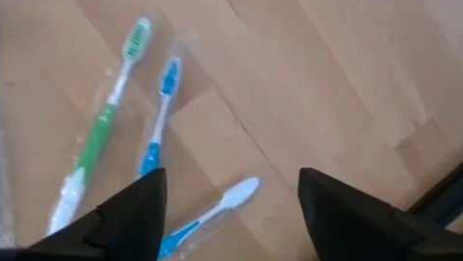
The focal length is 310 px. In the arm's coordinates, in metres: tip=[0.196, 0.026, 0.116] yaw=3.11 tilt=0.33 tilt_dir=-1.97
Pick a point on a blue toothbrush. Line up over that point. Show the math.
Blue toothbrush: pixel (171, 78)
Spot straight below the gripper: (200, 143)
Offset right in the picture: about -0.022 m
Offset up in the picture: about 0.049 m
Picture right, in the arm's axes = (cos(yaw), sin(yaw)) = (cos(3.11), sin(3.11)) = (-1.000, 0.032)
Picture up, in the arm's axes = (-sin(yaw), cos(yaw)) = (-0.032, -1.000)
Move = offset right * picture right + offset up * picture up = -0.022 * (-1.000, 0.032) + 0.049 * (-0.032, -1.000) = (0.020, -0.050) m
Goal = tip + move = (0.196, 0.026) + (0.020, -0.050) = (0.216, -0.024) m
Length of the move = sqrt(0.020^2 + (-0.050)^2) = 0.054 m
Lined up before the move (within 0.02 m)? 0.054 >= 0.02, so no
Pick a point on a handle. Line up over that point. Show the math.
Handle: pixel (103, 124)
Spot straight below the gripper: (200, 143)
Offset right in the picture: about -0.073 m
Offset up in the picture: about 0.015 m
Picture right, in the arm's axes = (cos(yaw), sin(yaw)) = (cos(3.11), sin(3.11)) = (-1.000, 0.032)
Picture up, in the arm's axes = (-sin(yaw), cos(yaw)) = (-0.032, -1.000)
Move = offset right * picture right + offset up * picture up = -0.073 * (-1.000, 0.032) + 0.015 * (-0.032, -1.000) = (0.073, -0.017) m
Goal = tip + move = (0.196, 0.026) + (0.073, -0.017) = (0.269, 0.009) m
Length of the move = sqrt(0.073^2 + (-0.017)^2) = 0.075 m
Lined up before the move (within 0.02 m)? 0.075 >= 0.02, so no
